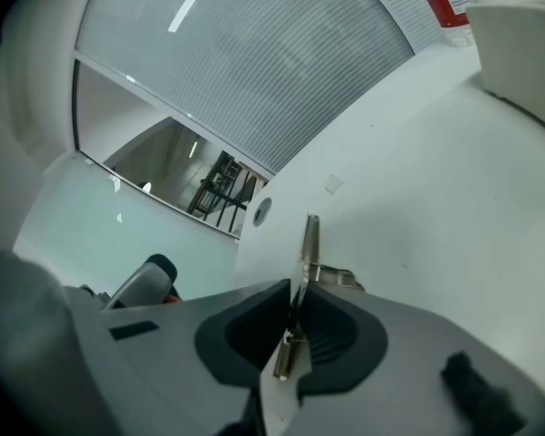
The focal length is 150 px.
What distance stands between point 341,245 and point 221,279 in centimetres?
141.0

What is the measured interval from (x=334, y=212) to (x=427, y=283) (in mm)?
111

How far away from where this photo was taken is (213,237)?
1.497m

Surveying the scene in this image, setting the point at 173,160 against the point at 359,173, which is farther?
the point at 173,160

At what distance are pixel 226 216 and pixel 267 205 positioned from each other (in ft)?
6.306

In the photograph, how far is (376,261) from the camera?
101 millimetres

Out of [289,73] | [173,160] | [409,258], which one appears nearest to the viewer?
[409,258]

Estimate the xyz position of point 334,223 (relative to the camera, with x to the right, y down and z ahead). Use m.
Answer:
(0.066, 0.006, 0.152)

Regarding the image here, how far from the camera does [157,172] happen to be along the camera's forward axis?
9.068 ft

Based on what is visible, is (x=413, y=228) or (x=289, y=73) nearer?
(x=413, y=228)

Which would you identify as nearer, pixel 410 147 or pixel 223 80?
pixel 410 147

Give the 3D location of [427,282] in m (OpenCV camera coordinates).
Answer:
(0.096, 0.044, 0.064)

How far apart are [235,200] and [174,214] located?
3.341 ft

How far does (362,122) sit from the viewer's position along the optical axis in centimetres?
17.2

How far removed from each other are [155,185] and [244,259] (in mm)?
3431

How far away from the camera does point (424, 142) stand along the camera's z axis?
8.9 cm

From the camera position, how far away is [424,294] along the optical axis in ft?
0.205

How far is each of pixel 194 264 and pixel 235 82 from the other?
52.98 inches

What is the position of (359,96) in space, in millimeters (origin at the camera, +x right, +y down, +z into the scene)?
(430, -630, 560)

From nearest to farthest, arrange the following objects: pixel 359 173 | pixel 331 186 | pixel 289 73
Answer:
pixel 359 173, pixel 331 186, pixel 289 73

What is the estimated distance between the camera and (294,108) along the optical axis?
661 millimetres

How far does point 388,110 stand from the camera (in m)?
0.137

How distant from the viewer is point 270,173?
973mm
